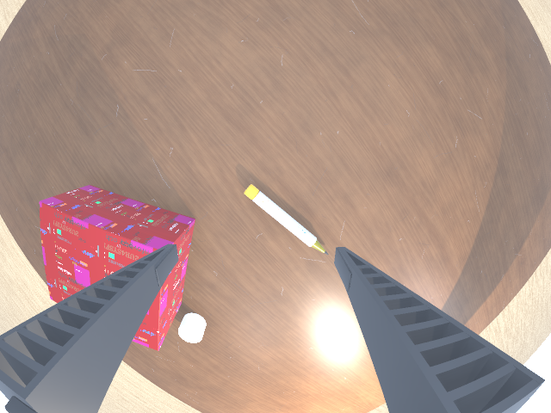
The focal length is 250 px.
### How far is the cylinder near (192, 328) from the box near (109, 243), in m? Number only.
0.18

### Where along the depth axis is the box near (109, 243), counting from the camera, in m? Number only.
0.19

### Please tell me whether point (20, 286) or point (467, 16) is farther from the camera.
point (20, 286)

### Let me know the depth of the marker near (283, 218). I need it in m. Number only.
0.28

